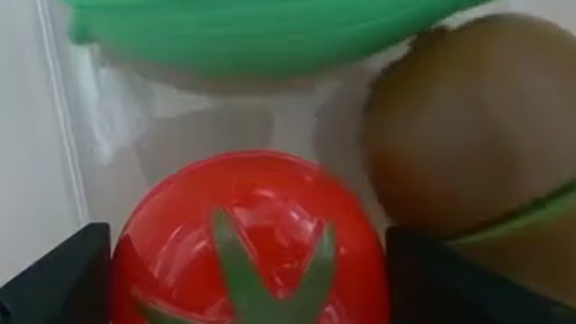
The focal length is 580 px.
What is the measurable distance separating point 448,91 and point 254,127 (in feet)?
0.17

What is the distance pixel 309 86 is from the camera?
5.60 inches

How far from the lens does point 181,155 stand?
5.42 inches

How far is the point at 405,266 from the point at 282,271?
0.066 feet

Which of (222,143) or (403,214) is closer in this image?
(403,214)

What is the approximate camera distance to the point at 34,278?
7.8 centimetres

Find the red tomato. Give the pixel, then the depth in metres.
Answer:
(248, 292), 0.094 metres

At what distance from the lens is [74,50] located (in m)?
0.13

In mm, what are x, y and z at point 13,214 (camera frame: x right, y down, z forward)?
(-66, 13, 132)

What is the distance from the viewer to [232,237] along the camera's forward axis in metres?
0.09

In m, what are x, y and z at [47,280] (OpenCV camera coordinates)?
(-0.034, 0.017, 0.078)

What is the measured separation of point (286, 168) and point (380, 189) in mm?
20

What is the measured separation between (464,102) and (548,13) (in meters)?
0.07

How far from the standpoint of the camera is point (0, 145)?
0.13 m

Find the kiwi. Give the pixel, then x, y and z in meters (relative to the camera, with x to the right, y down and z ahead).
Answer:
(525, 162), at (0.038, 0.000, 0.099)

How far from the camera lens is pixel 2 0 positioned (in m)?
0.13

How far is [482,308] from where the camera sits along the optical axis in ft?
0.26

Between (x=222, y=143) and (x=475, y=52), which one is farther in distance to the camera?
(x=222, y=143)
